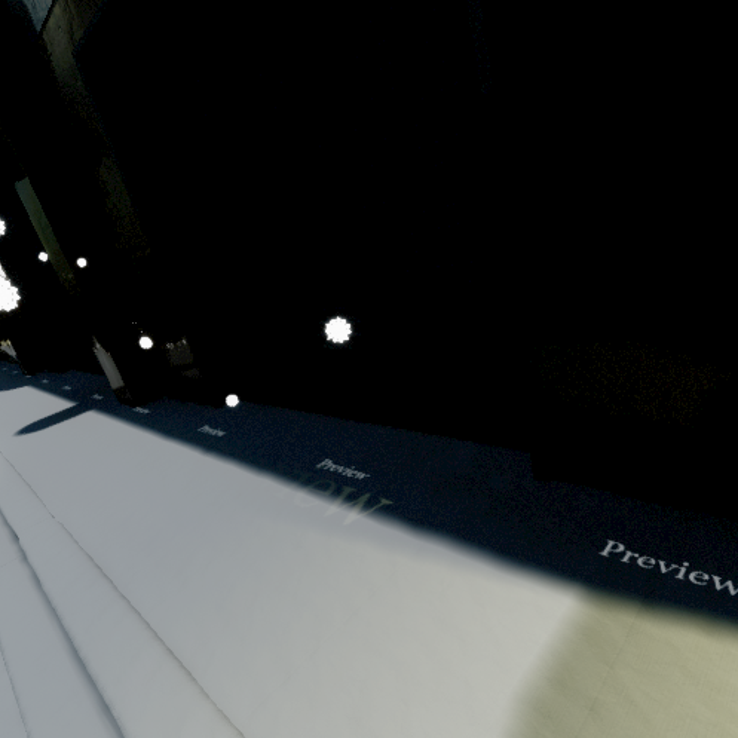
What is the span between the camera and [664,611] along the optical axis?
2151 millimetres

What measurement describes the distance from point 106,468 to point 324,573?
13.3ft

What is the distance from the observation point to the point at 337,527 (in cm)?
341

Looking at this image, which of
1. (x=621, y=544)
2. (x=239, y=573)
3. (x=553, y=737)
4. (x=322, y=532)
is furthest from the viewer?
(x=322, y=532)

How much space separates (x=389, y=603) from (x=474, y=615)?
19.1 inches

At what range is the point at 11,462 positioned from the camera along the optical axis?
6.97 meters

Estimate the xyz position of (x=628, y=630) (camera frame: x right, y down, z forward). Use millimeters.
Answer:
(1201, 1215, 2108)

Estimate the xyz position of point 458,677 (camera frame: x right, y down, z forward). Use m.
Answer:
(0.41, 1.43, 2.08)

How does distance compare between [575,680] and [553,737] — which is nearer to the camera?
[553,737]

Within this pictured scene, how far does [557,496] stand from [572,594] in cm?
87

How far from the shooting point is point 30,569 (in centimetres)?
430

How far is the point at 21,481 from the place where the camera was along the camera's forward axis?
234 inches

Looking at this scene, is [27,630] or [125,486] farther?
[125,486]

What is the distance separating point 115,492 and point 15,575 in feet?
3.60

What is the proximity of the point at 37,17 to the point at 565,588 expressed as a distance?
805 centimetres

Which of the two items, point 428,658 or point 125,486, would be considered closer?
point 428,658

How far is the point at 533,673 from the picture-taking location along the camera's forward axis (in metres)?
2.01

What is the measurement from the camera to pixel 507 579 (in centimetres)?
256

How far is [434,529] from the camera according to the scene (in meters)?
3.12

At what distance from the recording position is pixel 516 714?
6.12ft

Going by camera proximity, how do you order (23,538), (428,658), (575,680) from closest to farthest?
(575,680)
(428,658)
(23,538)

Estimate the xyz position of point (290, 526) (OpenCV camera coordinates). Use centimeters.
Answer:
(-61, 122, 357)

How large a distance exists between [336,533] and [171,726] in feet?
4.88
